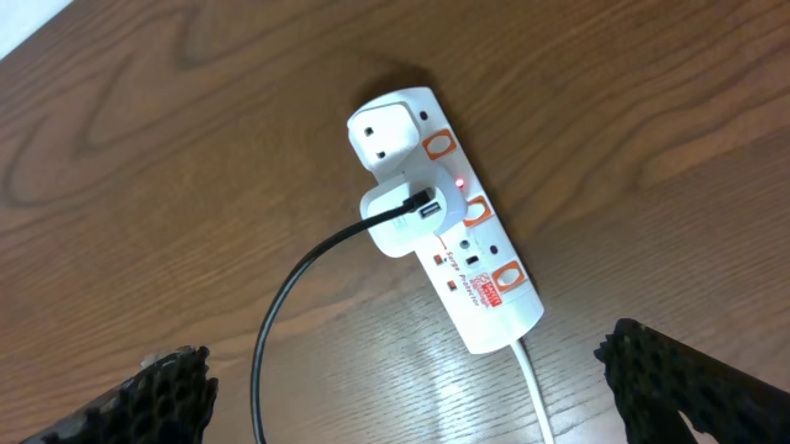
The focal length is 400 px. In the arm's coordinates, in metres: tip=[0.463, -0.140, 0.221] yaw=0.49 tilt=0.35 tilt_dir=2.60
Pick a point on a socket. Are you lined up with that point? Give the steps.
Socket: pixel (457, 234)
Spot straight below the gripper: (441, 238)
Error right in the picture ~ 0.010 m
Error up in the picture ~ -0.002 m
Picture right, in the arm's axes = (cos(yaw), sin(yaw)) = (cos(0.49), sin(0.49)) = (0.882, 0.471)
Picture up, in the arm's axes = (-sin(yaw), cos(yaw)) = (-0.471, 0.882)
Move = error right * picture right + error up * picture up = 0.010 * (0.882, 0.471) + (-0.002) * (-0.471, 0.882) = (0.010, 0.003) m
New position = tip + move = (0.463, -0.140) + (0.010, 0.003) = (0.473, -0.137) m
Length of the move = sqrt(0.010**2 + 0.003**2) = 0.010 m
Lined up (within 0.02 m)? 0.010 < 0.02, so yes
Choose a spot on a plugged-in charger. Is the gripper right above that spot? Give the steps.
Plugged-in charger: pixel (393, 223)
Spot straight below the gripper: (441, 238)
Error right in the picture ~ -0.031 m
Error up in the picture ~ 0.010 m
Picture right, in the arm's axes = (cos(yaw), sin(yaw)) = (cos(0.49), sin(0.49)) = (0.882, 0.471)
Picture up, in the arm's axes = (-sin(yaw), cos(yaw)) = (-0.471, 0.882)
Move = error right * picture right + error up * picture up = -0.031 * (0.882, 0.471) + 0.010 * (-0.471, 0.882) = (-0.032, -0.006) m
New position = tip + move = (0.463, -0.140) + (-0.032, -0.006) = (0.431, -0.146) m
Length of the move = sqrt((-0.032)**2 + (-0.006)**2) = 0.033 m
Lined up (within 0.02 m)? 0.033 >= 0.02, so no
